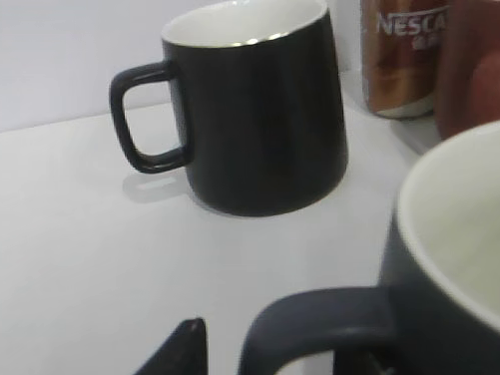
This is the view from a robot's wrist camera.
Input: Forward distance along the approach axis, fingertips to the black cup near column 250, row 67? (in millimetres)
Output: 115 millimetres
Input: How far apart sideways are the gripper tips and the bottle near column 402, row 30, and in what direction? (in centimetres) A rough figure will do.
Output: Right by 8 centimetres
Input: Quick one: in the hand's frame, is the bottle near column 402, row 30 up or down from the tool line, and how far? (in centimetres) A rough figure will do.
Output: Up by 7 centimetres
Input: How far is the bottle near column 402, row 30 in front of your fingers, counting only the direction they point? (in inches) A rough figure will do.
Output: 8 inches
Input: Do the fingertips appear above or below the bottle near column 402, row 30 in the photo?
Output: Below
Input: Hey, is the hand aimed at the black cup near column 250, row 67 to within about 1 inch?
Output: No
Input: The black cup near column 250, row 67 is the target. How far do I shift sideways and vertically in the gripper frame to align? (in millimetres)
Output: Left by 6 millimetres, then up by 60 millimetres
